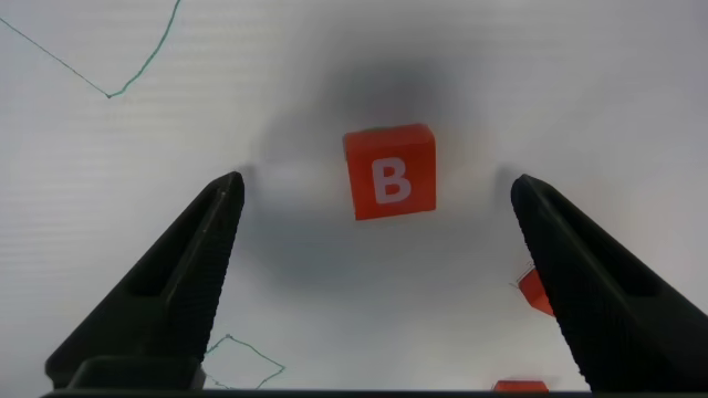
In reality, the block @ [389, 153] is 2.9 cm wide.
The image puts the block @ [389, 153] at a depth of 11.7 cm.
